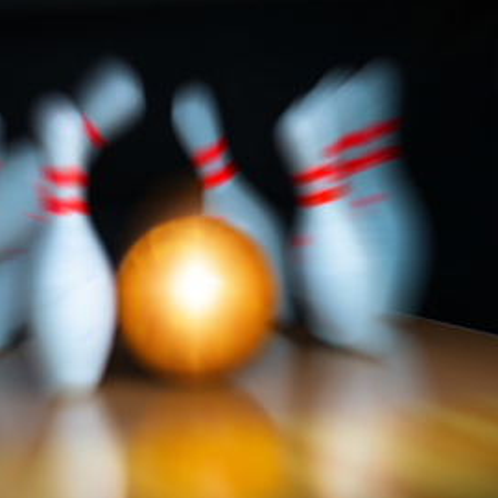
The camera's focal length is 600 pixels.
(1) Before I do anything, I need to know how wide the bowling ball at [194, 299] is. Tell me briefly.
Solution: Something like 8.6 inches.
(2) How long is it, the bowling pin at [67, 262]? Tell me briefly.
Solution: close to 14.9 inches
